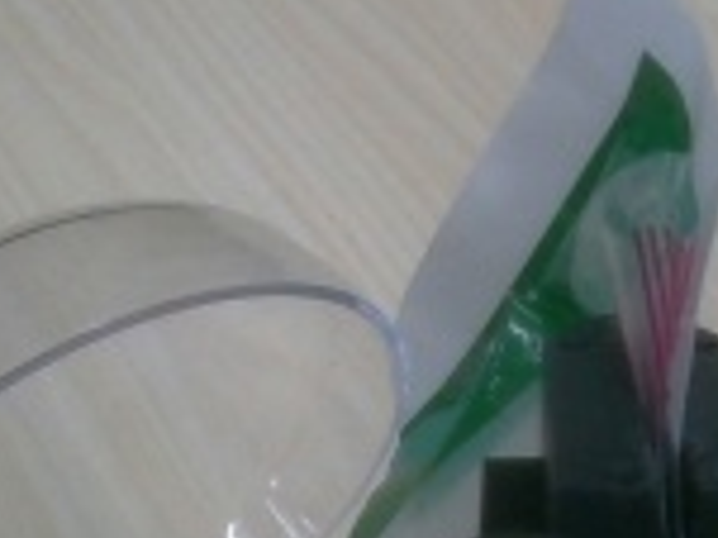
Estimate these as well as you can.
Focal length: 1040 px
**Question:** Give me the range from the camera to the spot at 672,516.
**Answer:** around 0.078 meters

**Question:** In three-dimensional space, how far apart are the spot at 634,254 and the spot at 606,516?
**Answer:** around 0.040 meters

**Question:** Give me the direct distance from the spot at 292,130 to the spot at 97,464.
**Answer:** around 0.122 meters

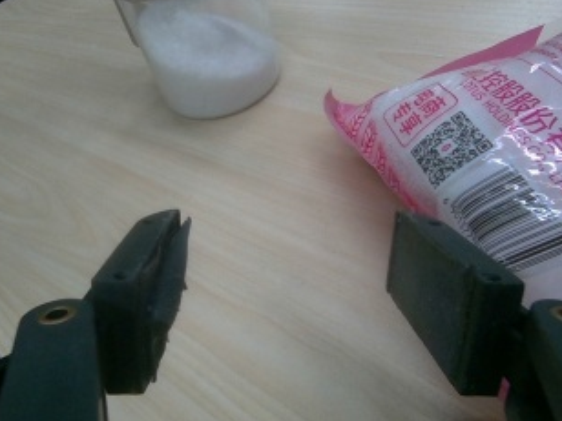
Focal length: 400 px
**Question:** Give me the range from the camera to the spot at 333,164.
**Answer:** around 0.199 meters

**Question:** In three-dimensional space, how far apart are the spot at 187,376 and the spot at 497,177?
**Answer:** around 0.123 meters

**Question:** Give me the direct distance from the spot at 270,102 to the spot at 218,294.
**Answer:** around 0.128 meters

